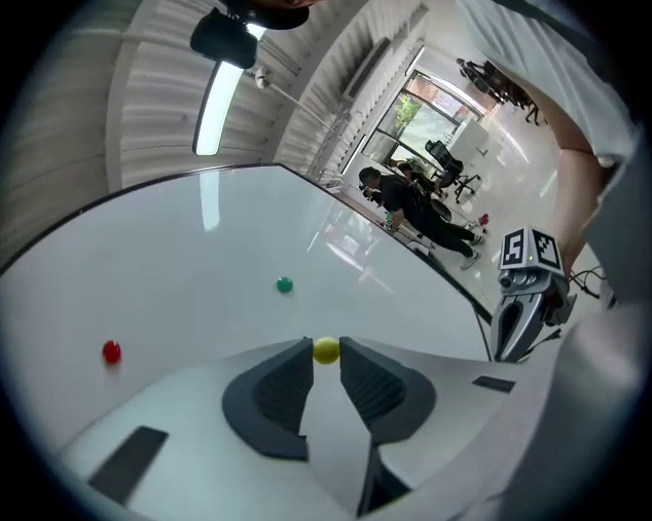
- Estimate the camera's range to the surface at column 325, row 228.
- around 33 centimetres
- Tell me the distance between the surface at column 433, row 339 and the surface at column 215, row 242.
- around 40 centimetres
- Give me the range from the camera to the surface at column 215, row 242.
- around 20 centimetres
- Which is farther out, the surface at column 265, row 313 or the surface at column 369, row 312?
- the surface at column 369, row 312
- Depth comparison between the surface at column 433, row 339 and the surface at column 243, row 137: which is farther?
- the surface at column 243, row 137
- So how far away from us is the surface at column 467, row 271 in this picture?
- around 121 centimetres
